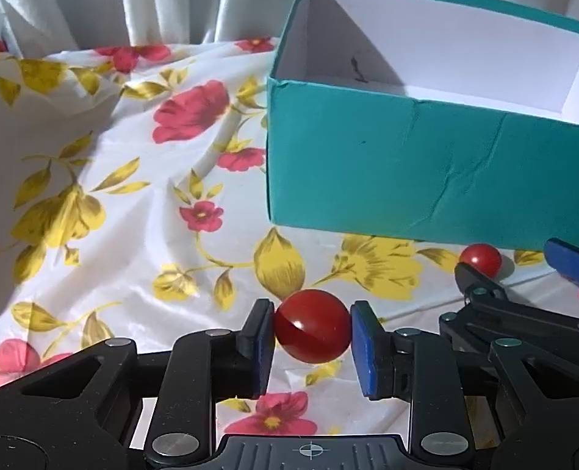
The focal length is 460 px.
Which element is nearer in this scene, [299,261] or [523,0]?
[299,261]

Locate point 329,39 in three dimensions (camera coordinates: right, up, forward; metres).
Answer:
(0.037, 0.184, 0.402)

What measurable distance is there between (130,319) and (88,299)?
32mm

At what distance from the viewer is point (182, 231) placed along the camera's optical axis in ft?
0.962

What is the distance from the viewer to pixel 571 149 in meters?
0.220

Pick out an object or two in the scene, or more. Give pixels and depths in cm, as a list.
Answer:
- red cherry tomato [312,325]: 13.9 cm
- teal box [455,166]: 24.4 cm
- flowered cloth [64,190]: 32.3 cm

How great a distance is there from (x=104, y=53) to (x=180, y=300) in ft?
0.977

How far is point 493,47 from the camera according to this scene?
37.6 centimetres

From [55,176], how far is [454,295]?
0.309 metres

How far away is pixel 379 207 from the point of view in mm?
278

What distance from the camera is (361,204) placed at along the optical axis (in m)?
0.279

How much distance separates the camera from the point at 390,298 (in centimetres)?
26.8

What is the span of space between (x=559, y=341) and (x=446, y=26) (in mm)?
322

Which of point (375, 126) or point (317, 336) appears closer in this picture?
point (317, 336)

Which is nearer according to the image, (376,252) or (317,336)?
(317,336)

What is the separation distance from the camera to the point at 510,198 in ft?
0.838

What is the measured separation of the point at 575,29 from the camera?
342mm

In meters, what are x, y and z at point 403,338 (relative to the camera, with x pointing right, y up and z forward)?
(0.027, -0.025, 0.105)
